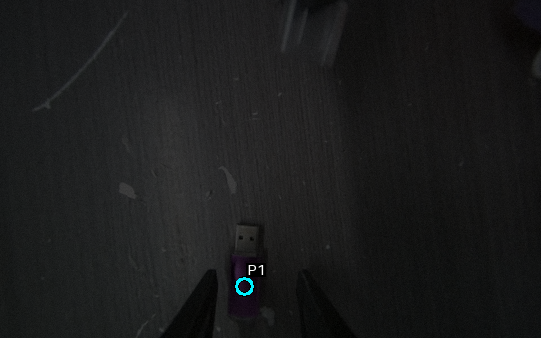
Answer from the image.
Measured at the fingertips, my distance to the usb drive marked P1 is 12 mm.
